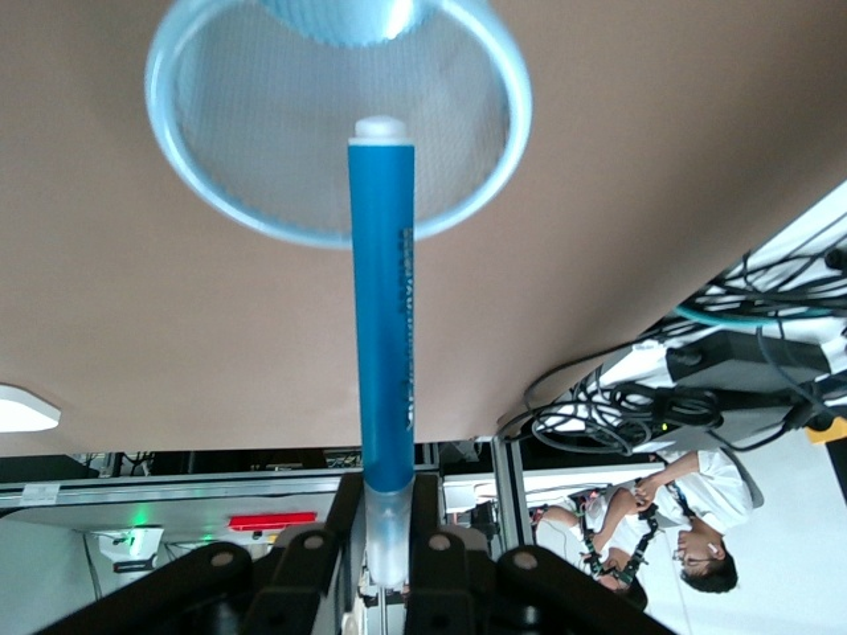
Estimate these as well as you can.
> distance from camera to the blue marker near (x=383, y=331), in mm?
Maybe 121mm.
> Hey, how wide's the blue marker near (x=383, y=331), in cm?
Around 1.4cm, I'd say.
